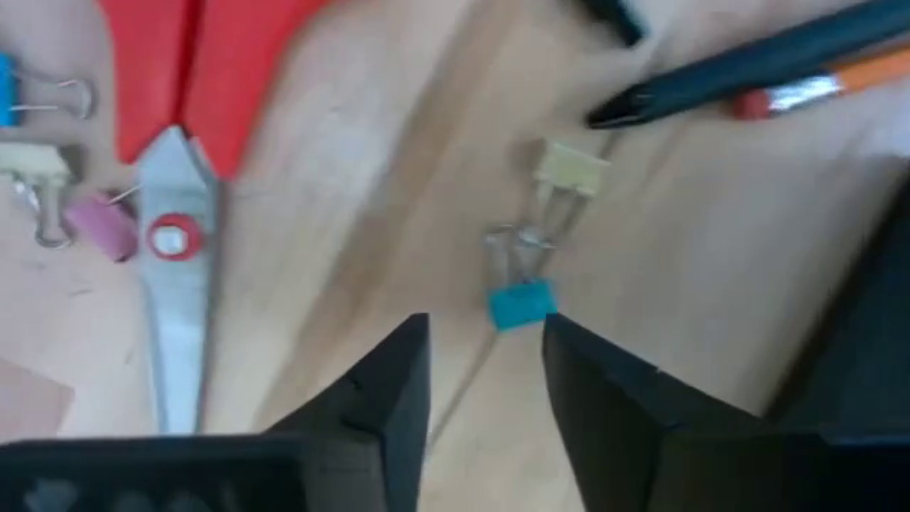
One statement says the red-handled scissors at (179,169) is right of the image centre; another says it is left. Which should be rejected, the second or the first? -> the first
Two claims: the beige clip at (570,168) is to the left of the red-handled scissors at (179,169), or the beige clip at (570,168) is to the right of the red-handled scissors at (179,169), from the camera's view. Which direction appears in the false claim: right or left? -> left
